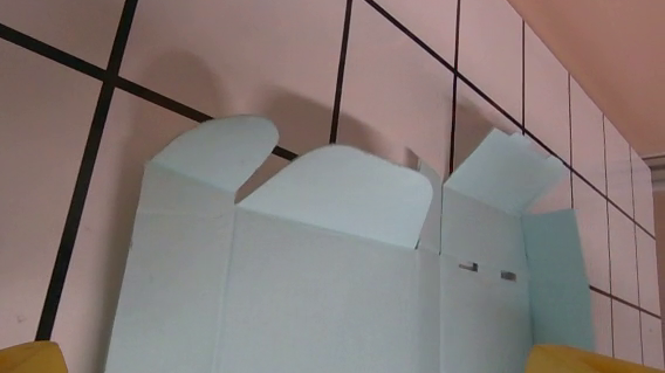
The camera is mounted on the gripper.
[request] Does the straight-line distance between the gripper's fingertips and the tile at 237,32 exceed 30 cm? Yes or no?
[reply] No
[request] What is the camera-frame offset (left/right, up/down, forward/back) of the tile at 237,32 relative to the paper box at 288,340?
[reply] Left 2.0 cm / up 12.1 cm / forward 0.1 cm
